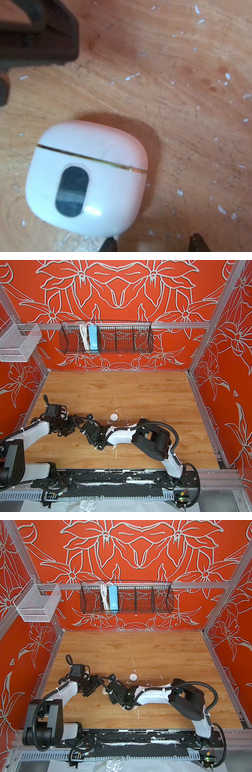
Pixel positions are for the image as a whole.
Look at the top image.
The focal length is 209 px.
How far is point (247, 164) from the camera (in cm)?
10.3
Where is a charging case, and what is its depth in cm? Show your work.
Location: (86, 177)
Edge pixels: (30, 163), (143, 192)
Apparent size = sqrt((143 - 30)**2 + (192 - 163)**2) = 117 px
True size ~ 5.2 cm
Distance from the camera = focal length * true size / apparent size = 209 * 5.2 / 117 = 9.3 cm
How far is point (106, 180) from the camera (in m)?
0.089
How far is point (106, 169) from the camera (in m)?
0.090
